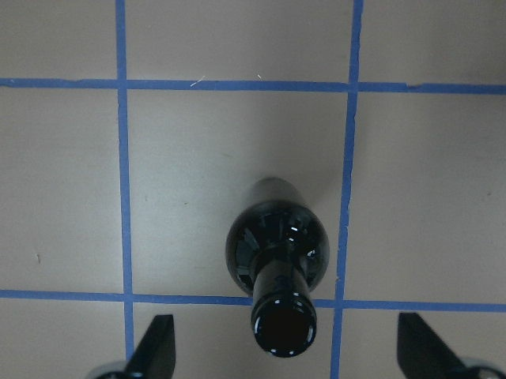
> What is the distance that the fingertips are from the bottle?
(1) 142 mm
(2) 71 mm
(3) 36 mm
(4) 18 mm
2
